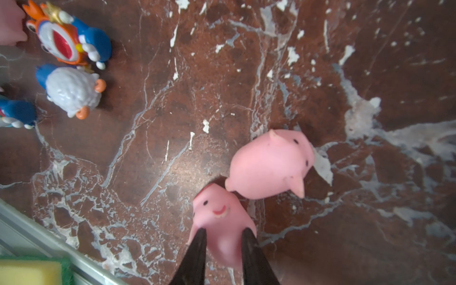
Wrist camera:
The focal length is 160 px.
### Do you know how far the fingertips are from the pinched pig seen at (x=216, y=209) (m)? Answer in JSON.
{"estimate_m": 0.016}

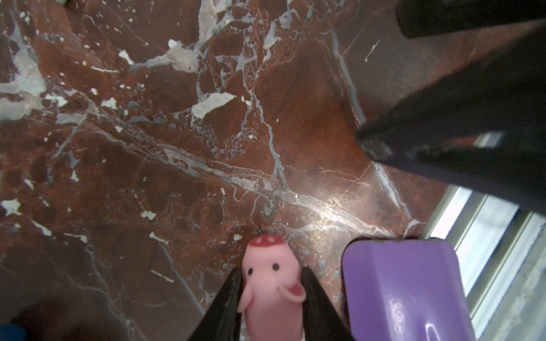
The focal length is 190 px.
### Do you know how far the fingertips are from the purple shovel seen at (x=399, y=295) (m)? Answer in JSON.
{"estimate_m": 0.073}

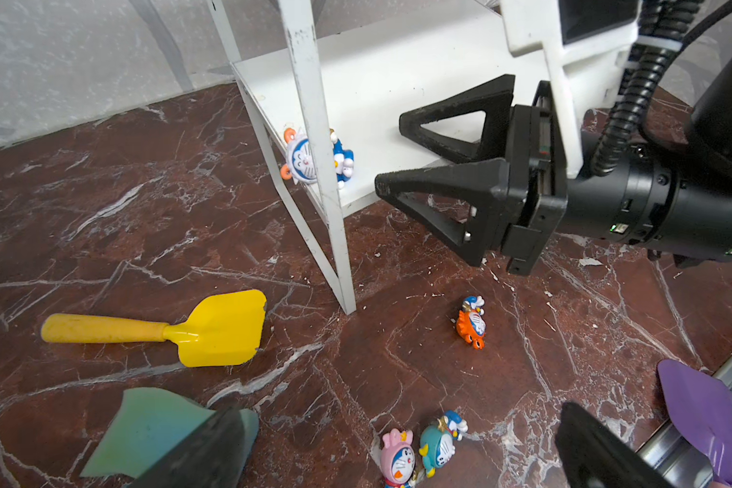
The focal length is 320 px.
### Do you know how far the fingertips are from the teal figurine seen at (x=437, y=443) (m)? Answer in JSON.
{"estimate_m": 0.207}

